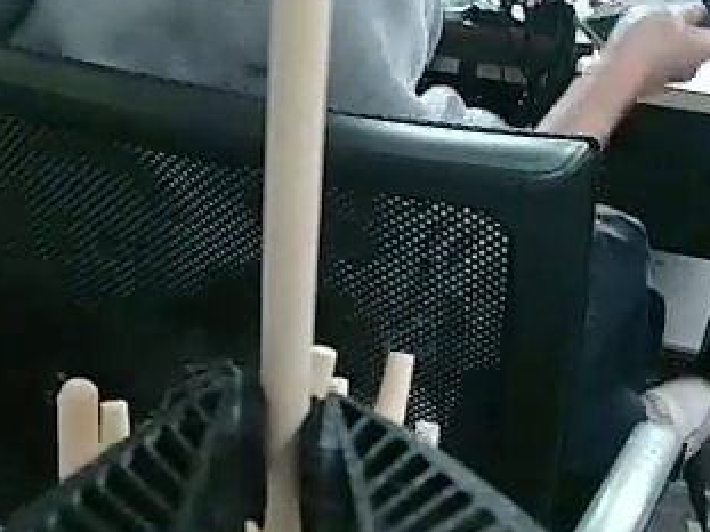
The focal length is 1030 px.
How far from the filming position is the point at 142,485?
107 mm

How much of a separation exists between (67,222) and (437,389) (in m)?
0.185

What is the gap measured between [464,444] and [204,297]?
141 mm

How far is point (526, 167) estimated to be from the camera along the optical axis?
37.1 centimetres

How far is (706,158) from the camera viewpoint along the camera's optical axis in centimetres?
156.9

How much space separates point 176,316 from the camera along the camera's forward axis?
482mm

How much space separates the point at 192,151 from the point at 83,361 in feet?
0.569

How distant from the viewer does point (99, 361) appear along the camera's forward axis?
0.523 m

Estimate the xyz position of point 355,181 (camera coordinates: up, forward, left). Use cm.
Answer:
(3.3, 39.9, 0.0)

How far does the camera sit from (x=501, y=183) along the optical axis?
0.378m

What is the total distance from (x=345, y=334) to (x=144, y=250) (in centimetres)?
9.8

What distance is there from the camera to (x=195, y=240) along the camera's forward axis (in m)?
0.449

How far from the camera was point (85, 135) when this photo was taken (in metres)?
0.421

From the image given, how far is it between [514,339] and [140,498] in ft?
1.129

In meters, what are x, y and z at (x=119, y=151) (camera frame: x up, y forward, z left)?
(0.048, 0.429, 0.099)

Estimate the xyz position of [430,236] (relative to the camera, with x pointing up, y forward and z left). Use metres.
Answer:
(0.012, 0.409, -0.030)

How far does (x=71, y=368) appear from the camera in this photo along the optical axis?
1.755 ft

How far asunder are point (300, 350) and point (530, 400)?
0.344m
